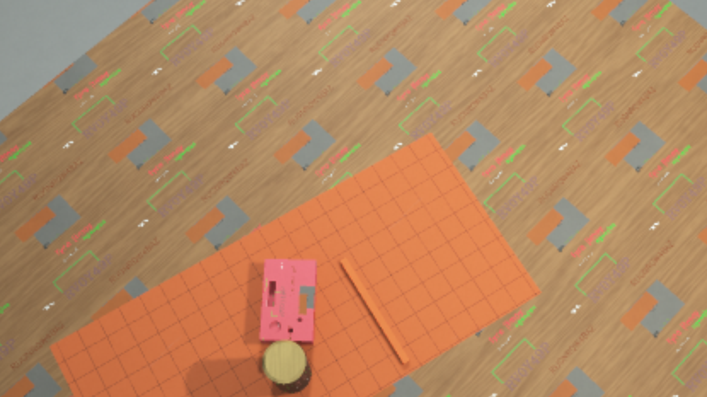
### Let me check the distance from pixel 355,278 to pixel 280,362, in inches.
approximately 8.1 inches

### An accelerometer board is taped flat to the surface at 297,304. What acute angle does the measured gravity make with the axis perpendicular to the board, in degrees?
approximately 0°

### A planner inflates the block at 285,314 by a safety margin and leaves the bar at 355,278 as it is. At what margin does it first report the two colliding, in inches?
approximately 1.3 inches

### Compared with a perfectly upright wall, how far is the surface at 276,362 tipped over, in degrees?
approximately 90°

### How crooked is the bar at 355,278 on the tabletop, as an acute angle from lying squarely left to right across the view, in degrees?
approximately 59°

